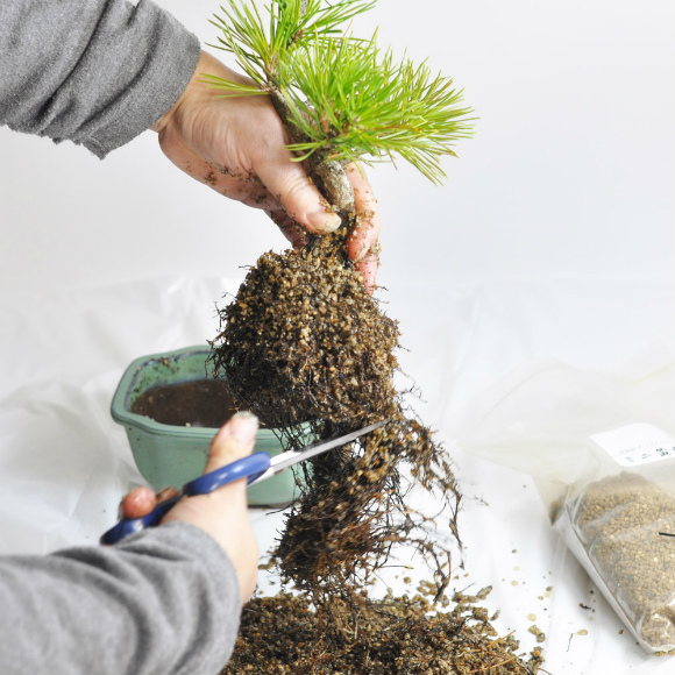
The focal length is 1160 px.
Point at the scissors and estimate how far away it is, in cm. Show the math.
Pixel: (229, 475)
Endpoints: (101, 538), (383, 421)
Size in pixels = √((383 − 101)² + (538 − 421)²) = 305 px
Actual size ≈ 14.9 cm
Depth = focal length × actual size ÷ size in pixels = 1160 × 14.9 ÷ 305 = 56.7 cm
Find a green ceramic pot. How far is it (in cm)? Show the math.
Pixel: (183, 441)
Endpoints: (122, 376), (288, 504)
Size in pixels = √((288 − 122)² + (504 − 376)²) = 210 px
Actual size ≈ 15.1 cm
Depth = focal length × actual size ÷ size in pixels = 1160 × 15.1 ÷ 210 = 83.4 cm
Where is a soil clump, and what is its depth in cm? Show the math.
Pixel: (322, 395)
Endpoints: (281, 255), (382, 566)
Size in pixels = √((382 − 281)² + (566 − 255)²) = 327 px
Actual size ≈ 19.1 cm
Depth = focal length × actual size ÷ size in pixels = 1160 × 19.1 ÷ 327 = 67.8 cm
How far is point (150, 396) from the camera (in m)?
0.895
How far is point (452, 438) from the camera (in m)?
0.933
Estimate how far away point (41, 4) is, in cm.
67.4
